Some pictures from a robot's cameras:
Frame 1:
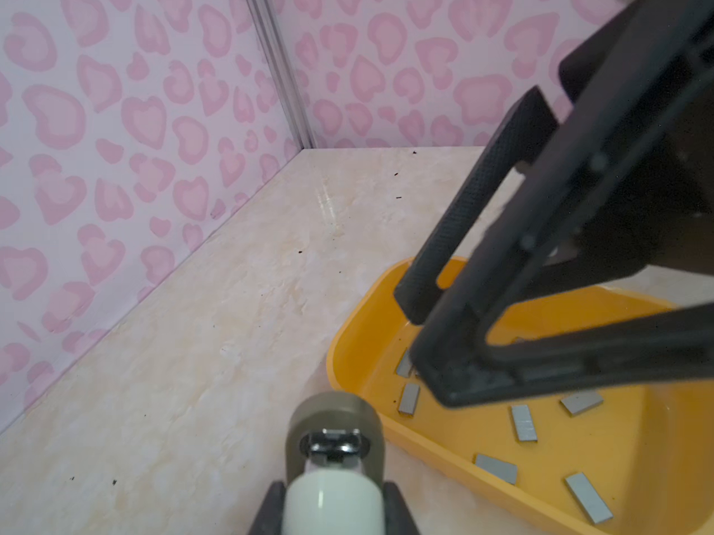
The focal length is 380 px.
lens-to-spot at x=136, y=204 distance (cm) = 56.9
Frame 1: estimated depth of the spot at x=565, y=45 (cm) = 55.4
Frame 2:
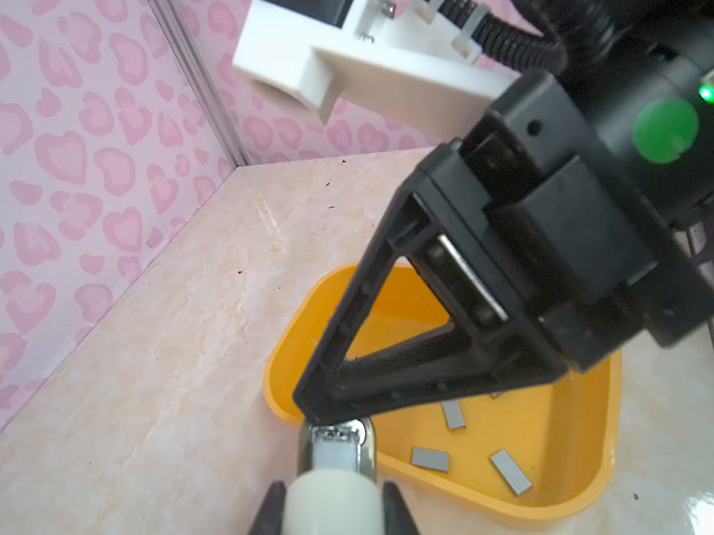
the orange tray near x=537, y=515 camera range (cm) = 19.6
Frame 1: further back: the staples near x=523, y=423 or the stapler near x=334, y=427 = staples
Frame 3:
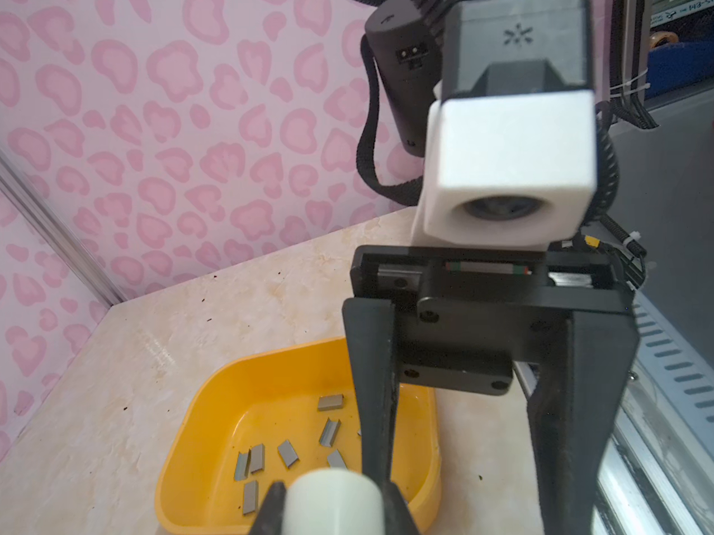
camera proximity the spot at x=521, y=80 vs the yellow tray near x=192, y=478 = spot at x=521, y=80
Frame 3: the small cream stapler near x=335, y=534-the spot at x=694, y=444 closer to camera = small cream stapler near x=335, y=534
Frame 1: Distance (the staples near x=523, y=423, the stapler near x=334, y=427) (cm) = 24.3
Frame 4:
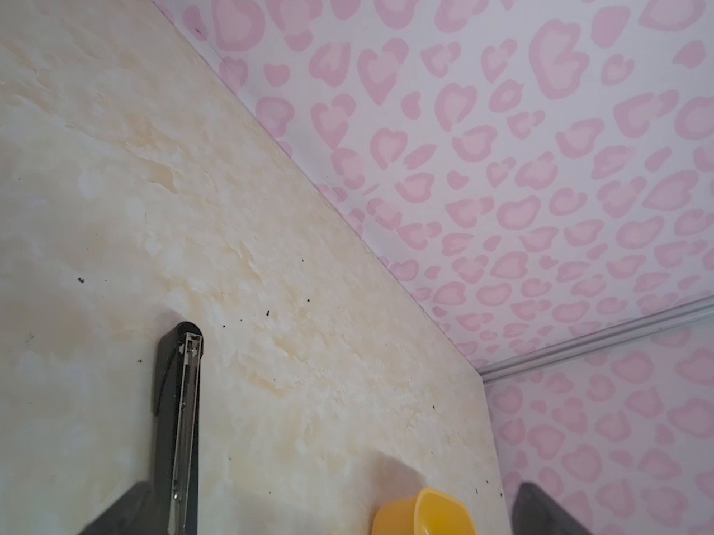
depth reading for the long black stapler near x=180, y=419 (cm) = 25.4
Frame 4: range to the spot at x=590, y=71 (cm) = 55.6
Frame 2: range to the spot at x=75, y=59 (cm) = 55.2
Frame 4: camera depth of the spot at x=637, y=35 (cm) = 53.1
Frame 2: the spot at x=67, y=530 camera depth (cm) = 32.2
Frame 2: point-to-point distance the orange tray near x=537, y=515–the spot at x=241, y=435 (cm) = 25.6
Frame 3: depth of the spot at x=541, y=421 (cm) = 15.7
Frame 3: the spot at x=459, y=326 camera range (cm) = 15.6
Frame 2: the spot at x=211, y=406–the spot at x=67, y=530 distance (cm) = 16.2
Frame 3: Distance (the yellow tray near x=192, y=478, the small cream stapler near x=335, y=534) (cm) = 34.3
